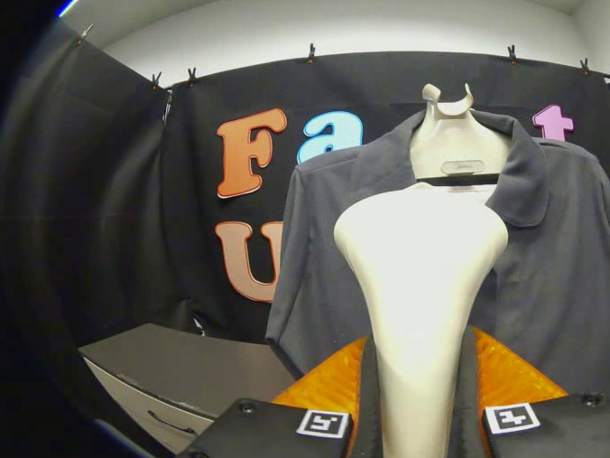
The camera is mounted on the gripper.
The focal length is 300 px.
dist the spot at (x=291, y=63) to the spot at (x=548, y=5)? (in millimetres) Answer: 2111 millimetres.
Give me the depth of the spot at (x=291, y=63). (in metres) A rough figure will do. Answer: 1.03 metres.
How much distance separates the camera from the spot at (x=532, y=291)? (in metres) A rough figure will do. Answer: 0.24 metres.
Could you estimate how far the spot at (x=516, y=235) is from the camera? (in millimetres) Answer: 254 millimetres.
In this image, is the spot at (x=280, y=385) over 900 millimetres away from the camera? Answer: No.
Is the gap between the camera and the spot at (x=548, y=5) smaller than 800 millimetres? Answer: No.
